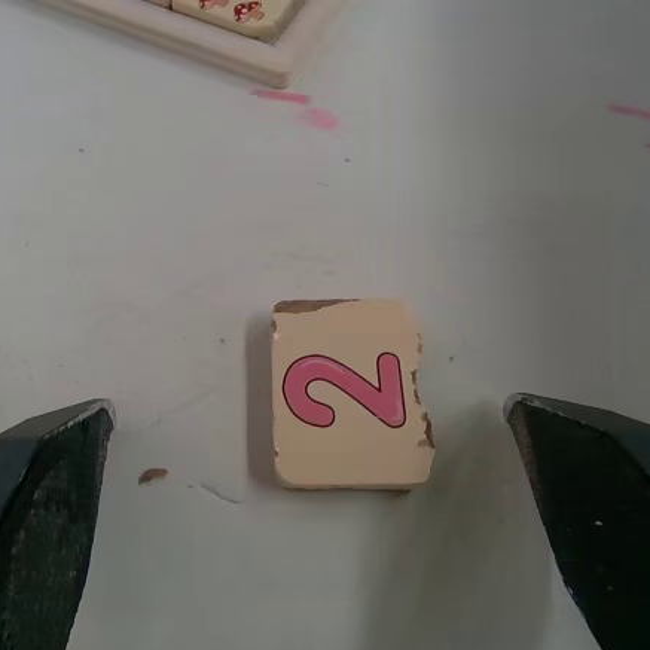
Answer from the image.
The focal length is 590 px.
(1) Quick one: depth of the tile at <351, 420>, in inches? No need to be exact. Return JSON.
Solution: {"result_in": 4}
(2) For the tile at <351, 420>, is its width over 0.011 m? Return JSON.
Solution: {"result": true}
